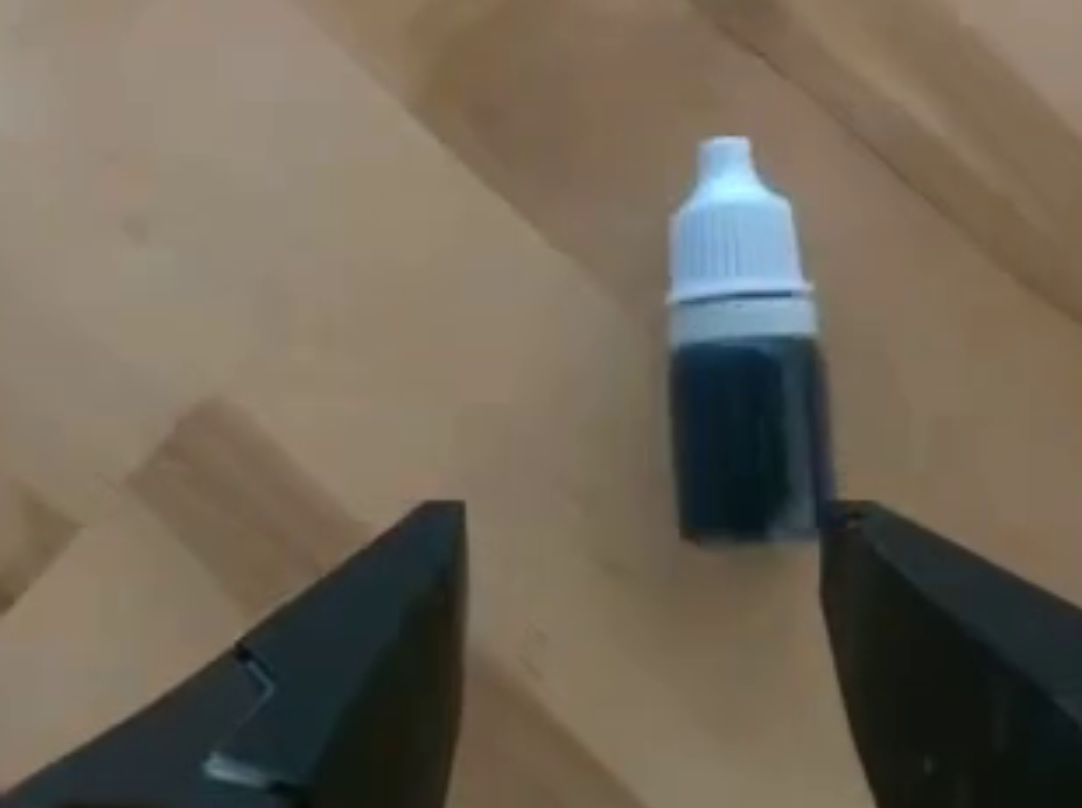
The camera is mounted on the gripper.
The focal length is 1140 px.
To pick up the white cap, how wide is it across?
0.5 inches
